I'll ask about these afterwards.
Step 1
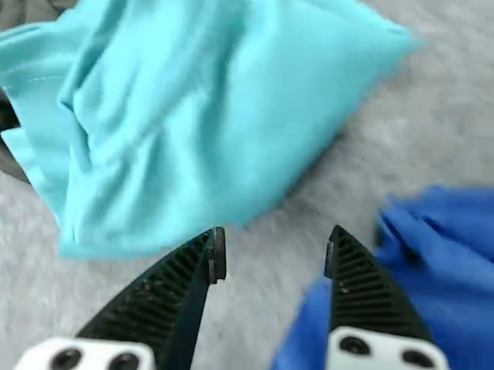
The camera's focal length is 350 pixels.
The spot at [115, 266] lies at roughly 185 mm from the camera.
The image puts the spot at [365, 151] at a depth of 180 mm.
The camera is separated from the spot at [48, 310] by 187 mm.
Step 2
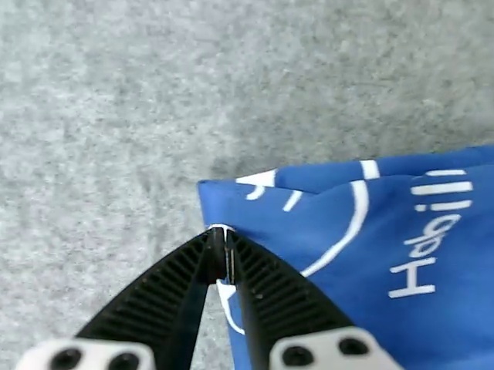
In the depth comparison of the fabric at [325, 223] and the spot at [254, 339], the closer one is the spot at [254, 339].
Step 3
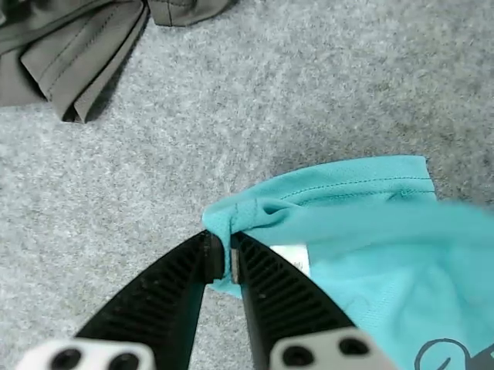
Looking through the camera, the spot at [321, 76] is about 182 mm away.
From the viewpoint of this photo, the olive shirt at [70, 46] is 168 mm away.
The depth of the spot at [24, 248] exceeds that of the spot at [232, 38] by 34 mm.
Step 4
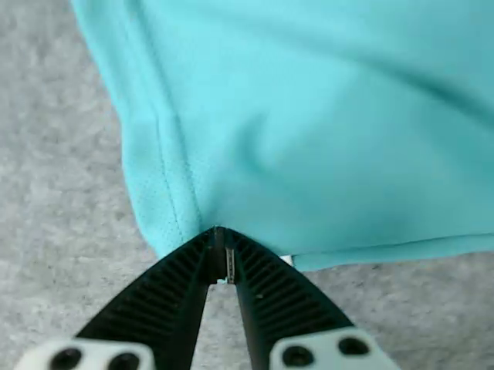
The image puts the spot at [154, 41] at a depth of 119 mm.
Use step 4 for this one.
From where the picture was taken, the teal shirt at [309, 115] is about 123 mm away.
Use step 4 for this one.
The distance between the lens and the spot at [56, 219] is 144 mm.
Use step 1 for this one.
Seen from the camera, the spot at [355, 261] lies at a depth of 106 mm.
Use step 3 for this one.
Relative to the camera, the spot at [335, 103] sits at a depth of 185 mm.
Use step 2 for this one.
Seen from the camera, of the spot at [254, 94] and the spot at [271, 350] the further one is the spot at [254, 94].
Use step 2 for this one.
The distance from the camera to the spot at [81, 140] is 136 mm.
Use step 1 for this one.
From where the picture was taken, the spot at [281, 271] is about 180 mm away.
